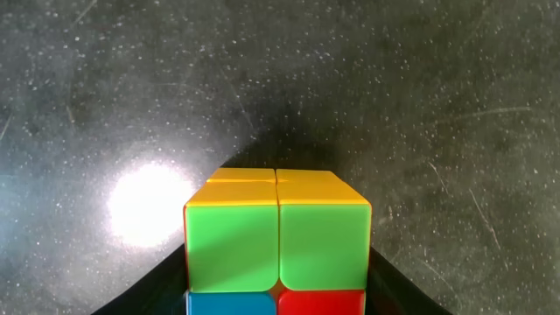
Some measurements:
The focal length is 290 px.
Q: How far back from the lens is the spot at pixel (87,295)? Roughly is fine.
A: around 13 centimetres
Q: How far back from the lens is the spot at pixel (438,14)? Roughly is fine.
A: around 12 centimetres
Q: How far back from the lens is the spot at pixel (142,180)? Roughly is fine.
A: around 12 centimetres
